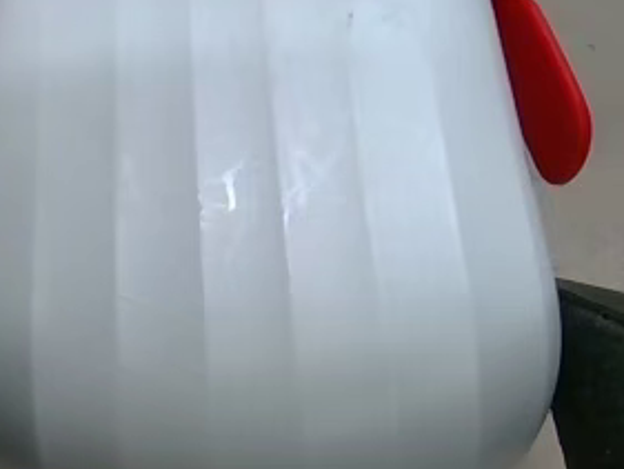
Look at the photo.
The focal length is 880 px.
- For this image, determine the depth of the white case near (249, 212). (Unit: centimeters) Round it. Digits only.
= 8
- What is the distance between the camera and point (256, 323), in centimeters? Round it. Digits only.
= 7
- What distance is point (307, 303) from the camera at, in centimeters? Round it. Digits only.
= 8
